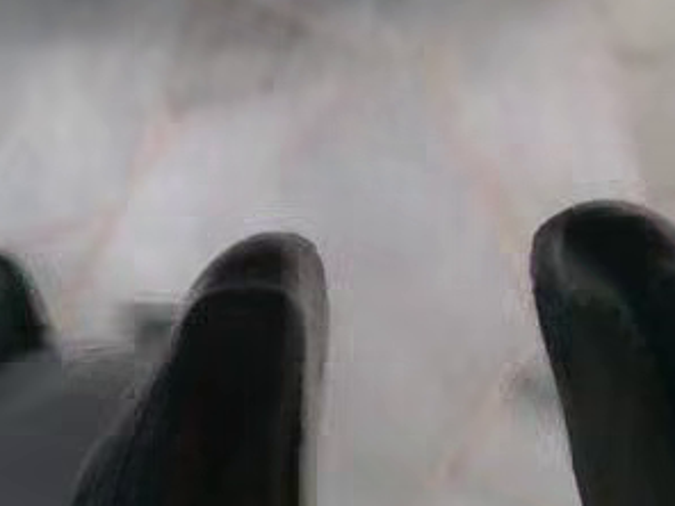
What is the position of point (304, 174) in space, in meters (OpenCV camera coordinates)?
(-0.023, -0.053, 0.613)

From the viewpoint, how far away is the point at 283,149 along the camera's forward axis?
612 millimetres

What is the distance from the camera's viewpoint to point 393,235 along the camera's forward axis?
24.14 inches

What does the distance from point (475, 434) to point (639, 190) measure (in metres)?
0.19

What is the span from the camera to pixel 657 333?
2.88 inches

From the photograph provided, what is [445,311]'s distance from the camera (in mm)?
614

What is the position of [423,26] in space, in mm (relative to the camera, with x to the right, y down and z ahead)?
(56, -150, 607)

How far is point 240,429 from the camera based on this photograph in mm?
62

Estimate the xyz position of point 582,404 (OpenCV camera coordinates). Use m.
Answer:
(0.022, 0.014, 0.085)

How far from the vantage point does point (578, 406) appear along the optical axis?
8.6cm

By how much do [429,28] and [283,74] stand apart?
0.10 meters

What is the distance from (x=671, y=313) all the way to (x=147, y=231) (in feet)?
1.84

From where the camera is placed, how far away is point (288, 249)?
9.0 cm

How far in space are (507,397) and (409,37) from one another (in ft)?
0.81

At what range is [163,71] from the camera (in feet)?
2.00

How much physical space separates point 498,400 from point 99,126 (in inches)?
12.76

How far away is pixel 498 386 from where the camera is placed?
24.19 inches

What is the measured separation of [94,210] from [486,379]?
286mm
